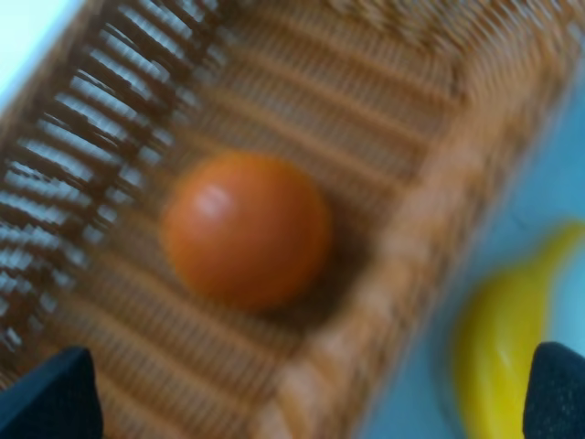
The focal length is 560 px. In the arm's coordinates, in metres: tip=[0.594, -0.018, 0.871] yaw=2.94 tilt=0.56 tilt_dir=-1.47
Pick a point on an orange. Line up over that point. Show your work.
Orange: pixel (244, 230)
Going straight down, the gripper lands at: (345, 326)
Offset right in the picture ≈ -0.037 m
Offset up in the picture ≈ 0.039 m
Picture right, in the arm's axes = (cos(yaw), sin(yaw)) = (cos(2.94), sin(2.94)) = (-0.980, 0.200)
Picture up, in the arm's axes = (-sin(yaw), cos(yaw)) = (-0.200, -0.980)
Move = offset right * picture right + offset up * picture up = -0.037 * (-0.980, 0.200) + 0.039 * (-0.200, -0.980) = (0.028, -0.046) m
Target = tip + move = (0.594, -0.018) + (0.028, -0.046) = (0.622, -0.064) m
Length of the move = sqrt(0.028^2 + (-0.046)^2) = 0.054 m
Lined up already (within 0.02 m)? 0.054 >= 0.02, so no
